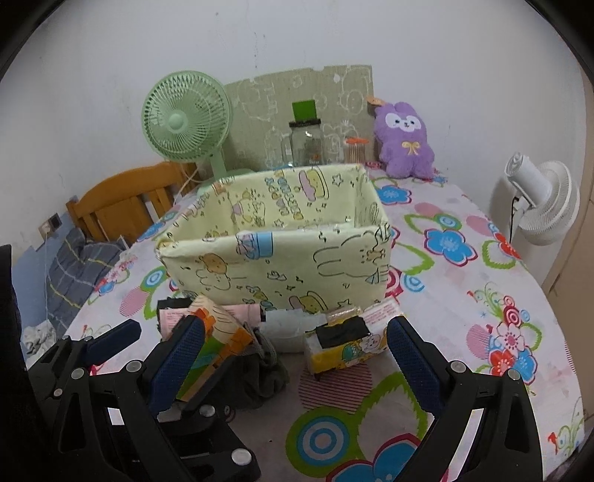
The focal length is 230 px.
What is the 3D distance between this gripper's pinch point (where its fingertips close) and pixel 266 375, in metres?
0.056

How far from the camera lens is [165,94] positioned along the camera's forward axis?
0.325 metres

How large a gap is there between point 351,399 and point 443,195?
0.410 m

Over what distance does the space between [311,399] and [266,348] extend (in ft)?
0.178

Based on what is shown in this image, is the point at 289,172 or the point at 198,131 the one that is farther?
the point at 198,131

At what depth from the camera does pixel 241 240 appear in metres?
0.157

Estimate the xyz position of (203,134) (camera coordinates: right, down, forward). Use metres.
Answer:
(-0.187, -0.245, 0.394)

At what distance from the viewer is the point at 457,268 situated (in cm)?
22.4

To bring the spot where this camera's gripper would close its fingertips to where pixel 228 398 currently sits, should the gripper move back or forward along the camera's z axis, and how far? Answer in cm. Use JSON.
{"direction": "back", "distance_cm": 3.5}

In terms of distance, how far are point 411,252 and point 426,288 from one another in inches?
2.43

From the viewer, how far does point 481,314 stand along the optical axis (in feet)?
0.554

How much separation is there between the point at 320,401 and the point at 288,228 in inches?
8.85

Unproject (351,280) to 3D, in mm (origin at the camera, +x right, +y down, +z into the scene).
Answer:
(44, 20, 173)

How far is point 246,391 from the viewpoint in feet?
0.450

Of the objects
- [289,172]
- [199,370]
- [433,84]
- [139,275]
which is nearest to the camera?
[199,370]

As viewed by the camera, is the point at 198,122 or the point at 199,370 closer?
the point at 199,370

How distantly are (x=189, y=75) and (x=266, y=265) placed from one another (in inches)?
16.91

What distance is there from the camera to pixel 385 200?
1.250 ft

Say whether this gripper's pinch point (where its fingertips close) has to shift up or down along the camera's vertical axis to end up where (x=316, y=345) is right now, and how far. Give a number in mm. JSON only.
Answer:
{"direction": "down", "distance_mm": 21}

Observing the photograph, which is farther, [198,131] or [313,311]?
[198,131]

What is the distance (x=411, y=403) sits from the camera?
0.129m

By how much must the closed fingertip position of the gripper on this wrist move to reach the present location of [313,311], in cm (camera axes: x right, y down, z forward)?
(1.5, 1.5, 7.2)

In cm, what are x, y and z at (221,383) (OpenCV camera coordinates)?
(-3.7, 6.5, 9.7)

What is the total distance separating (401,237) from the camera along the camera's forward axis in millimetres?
289

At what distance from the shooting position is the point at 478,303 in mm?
179

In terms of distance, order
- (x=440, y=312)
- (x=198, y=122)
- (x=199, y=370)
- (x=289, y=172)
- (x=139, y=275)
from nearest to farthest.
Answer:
(x=199, y=370)
(x=440, y=312)
(x=289, y=172)
(x=139, y=275)
(x=198, y=122)

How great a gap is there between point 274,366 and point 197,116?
44.9 centimetres
